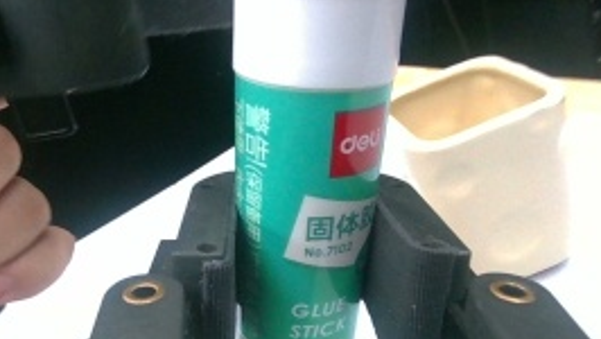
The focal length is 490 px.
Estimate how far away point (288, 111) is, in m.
0.07
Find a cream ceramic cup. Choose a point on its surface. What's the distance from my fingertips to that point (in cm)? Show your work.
Where the fingertips would meet: pixel (283, 209), depth: about 11.2 cm
Cream ceramic cup: pixel (495, 96), depth: about 29.3 cm
Forward = object depth - fingertip depth = 29.3 - 11.2 = 18.1 cm
Right of the fingertips: about 14.2 cm
Down from the fingertips: about -5.7 cm
Straight-line distance = sqrt(forward^2 + right^2 + down^2) = sqrt(18.1^2 + 14.2^2 + (-5.7)^2) = 23.7 cm
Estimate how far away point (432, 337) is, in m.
0.08
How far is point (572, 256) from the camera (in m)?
0.29
